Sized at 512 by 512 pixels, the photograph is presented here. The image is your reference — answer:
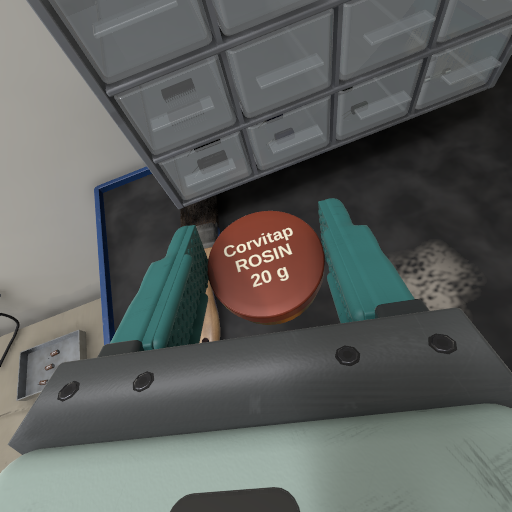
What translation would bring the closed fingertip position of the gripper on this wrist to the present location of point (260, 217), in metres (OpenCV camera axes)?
(0.000, -0.011, 0.009)

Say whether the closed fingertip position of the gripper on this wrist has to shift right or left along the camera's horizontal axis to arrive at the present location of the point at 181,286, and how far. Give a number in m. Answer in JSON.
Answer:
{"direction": "left", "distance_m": 0.030}

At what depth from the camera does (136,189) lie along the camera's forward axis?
474 millimetres

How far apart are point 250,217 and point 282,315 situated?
0.188 ft

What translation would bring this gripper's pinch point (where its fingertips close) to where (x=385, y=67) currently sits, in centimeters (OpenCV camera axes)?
(12.2, -17.1, 13.3)

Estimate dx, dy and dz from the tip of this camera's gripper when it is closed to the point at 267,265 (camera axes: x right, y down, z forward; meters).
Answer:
(0.003, 0.015, -0.005)

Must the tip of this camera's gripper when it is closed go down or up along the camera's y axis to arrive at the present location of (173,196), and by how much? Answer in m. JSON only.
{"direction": "up", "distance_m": 0.058}

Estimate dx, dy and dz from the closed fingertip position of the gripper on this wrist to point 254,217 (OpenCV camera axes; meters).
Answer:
(-0.003, -0.011, 0.010)

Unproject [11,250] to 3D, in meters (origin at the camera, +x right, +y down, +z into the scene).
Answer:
(-0.449, -0.010, 0.548)

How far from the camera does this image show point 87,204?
0.514 meters

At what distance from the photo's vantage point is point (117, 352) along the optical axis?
8.4 cm

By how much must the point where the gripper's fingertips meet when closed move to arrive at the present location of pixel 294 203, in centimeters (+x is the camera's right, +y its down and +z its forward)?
(5.0, -6.1, 25.2)

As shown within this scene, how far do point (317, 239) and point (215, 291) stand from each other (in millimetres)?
57

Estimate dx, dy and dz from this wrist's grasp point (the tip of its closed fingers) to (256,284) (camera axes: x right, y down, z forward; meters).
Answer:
(-0.002, 0.024, -0.008)

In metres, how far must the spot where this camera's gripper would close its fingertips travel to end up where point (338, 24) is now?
0.206

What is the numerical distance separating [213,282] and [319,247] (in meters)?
0.056

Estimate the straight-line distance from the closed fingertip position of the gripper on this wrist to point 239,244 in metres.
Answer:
0.012

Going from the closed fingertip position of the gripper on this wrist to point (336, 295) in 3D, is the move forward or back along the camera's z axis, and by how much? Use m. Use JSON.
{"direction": "back", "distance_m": 0.034}

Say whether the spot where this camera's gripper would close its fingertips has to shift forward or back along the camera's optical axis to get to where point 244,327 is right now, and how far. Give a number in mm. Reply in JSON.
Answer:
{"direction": "forward", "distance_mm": 190}

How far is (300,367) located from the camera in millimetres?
59
